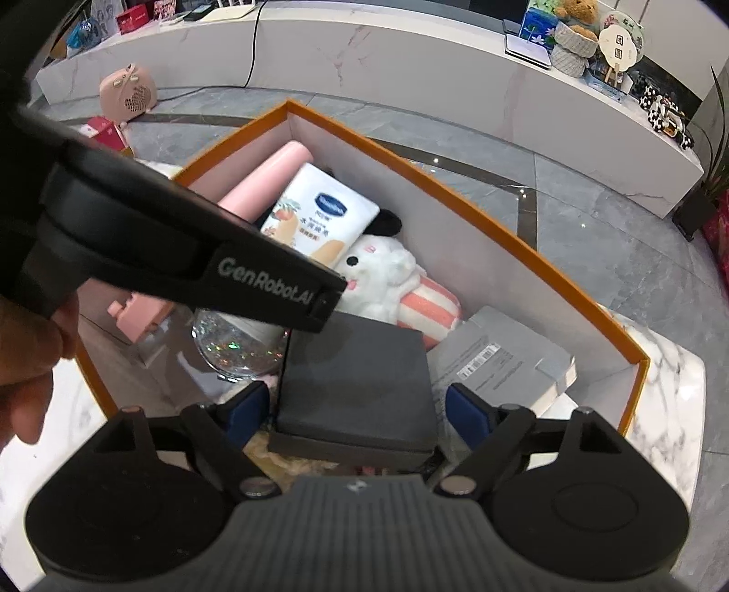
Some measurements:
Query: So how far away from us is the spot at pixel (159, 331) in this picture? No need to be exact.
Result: 25 cm
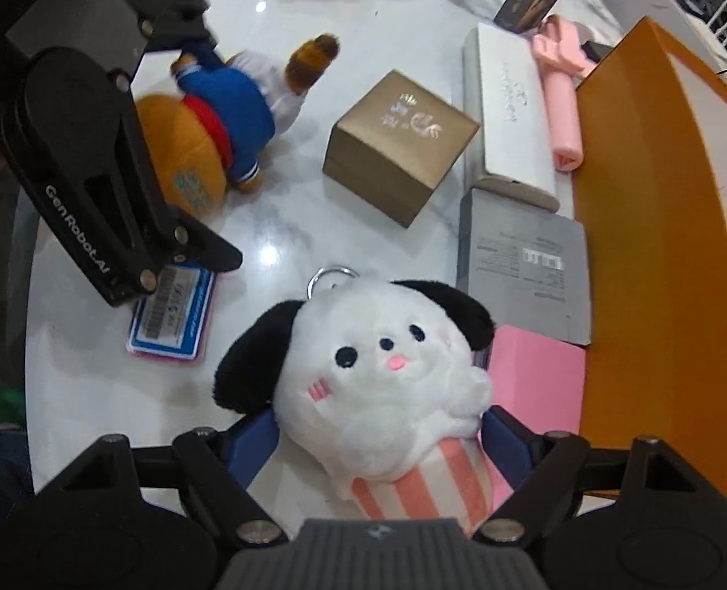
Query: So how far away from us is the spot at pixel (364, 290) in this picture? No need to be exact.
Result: 15 cm
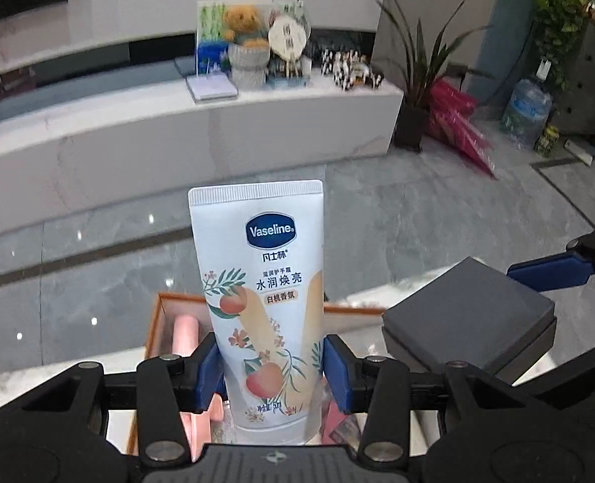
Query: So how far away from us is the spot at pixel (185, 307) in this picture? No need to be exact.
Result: 36 cm
